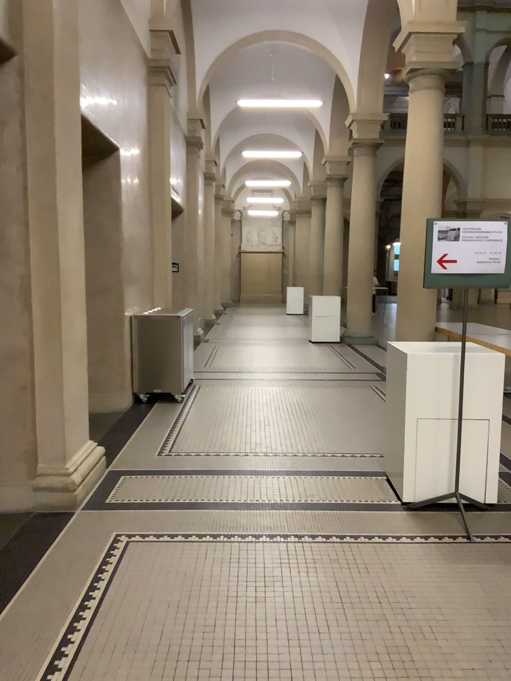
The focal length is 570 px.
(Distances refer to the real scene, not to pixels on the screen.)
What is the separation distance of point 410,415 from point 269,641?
1.74 meters

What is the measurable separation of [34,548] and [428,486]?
238 centimetres

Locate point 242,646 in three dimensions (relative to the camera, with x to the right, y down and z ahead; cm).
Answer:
(-6, 123, 227)

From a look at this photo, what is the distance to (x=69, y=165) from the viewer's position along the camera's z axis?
11.4 ft

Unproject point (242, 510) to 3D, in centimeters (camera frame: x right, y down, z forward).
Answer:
(-9, 108, 354)

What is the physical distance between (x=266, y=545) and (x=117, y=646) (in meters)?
1.05

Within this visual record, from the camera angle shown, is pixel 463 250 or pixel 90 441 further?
pixel 90 441

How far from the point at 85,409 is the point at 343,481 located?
191 centimetres

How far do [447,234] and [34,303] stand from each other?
2492mm

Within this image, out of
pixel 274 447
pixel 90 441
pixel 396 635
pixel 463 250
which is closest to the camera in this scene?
pixel 396 635

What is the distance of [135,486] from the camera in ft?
12.8

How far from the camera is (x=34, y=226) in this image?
3396 mm

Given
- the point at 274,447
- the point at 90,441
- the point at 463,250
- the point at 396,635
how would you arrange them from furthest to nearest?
the point at 274,447
the point at 90,441
the point at 463,250
the point at 396,635

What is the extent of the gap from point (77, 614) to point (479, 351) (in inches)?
106

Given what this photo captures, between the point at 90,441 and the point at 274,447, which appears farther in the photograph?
the point at 274,447

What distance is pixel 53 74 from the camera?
133 inches

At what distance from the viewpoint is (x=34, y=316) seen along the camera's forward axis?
11.3 ft

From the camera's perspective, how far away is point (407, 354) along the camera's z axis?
3.63 metres

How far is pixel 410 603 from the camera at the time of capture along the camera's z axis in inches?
101

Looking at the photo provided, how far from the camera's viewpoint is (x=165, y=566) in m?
2.87

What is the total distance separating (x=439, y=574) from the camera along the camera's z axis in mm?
2799

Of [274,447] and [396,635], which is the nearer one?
[396,635]

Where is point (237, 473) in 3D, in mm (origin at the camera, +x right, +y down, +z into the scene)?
(-146, 999, 4188)
